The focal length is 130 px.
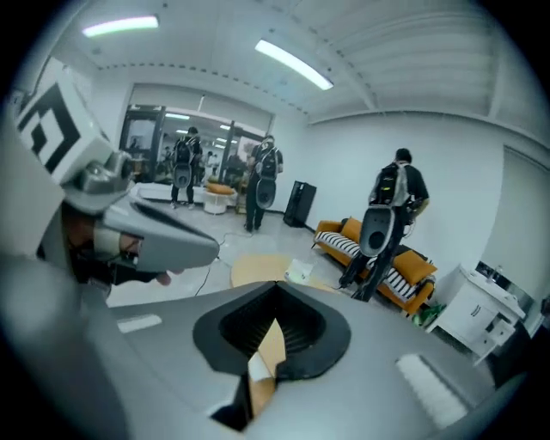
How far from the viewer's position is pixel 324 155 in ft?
8.64

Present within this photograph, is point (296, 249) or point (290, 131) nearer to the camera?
point (296, 249)

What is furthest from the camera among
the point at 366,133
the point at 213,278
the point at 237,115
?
the point at 237,115

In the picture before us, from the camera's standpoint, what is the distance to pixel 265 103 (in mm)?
2426

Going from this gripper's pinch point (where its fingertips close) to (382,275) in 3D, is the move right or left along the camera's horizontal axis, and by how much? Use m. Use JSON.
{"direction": "right", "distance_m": 0.928}

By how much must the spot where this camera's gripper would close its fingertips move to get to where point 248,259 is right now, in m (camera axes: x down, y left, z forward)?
(0.199, 0.165, 0.669)

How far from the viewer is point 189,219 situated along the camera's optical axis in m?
1.97

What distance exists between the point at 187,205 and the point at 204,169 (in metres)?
0.93

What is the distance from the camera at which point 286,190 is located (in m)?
3.56

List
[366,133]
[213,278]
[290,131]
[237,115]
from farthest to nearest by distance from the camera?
[290,131]
[237,115]
[366,133]
[213,278]

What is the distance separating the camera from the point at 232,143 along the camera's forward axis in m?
2.76

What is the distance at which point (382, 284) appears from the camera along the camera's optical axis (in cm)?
105.7

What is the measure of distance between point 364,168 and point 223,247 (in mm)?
2518

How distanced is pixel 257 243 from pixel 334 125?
2.92 meters

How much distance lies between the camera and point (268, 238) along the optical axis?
6.968ft

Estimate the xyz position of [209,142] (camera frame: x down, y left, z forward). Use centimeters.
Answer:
(-175.1, 154.5, 254.1)

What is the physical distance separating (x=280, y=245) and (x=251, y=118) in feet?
9.69

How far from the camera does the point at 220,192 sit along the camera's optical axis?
2303 mm

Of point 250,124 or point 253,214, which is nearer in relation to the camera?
point 253,214

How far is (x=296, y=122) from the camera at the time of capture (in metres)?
2.89

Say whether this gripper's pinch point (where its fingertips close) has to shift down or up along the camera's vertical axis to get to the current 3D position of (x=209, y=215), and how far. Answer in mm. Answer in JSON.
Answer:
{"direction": "up", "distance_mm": 115}

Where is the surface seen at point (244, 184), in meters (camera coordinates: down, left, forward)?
(-0.839, 0.788, 3.085)

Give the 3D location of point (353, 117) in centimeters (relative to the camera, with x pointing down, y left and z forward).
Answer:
(-199.9, -151.9, 195.7)

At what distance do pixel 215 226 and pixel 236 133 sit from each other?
88.45 inches

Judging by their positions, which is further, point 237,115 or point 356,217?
point 237,115

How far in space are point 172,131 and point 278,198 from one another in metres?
3.08

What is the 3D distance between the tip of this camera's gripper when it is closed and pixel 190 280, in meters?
1.21
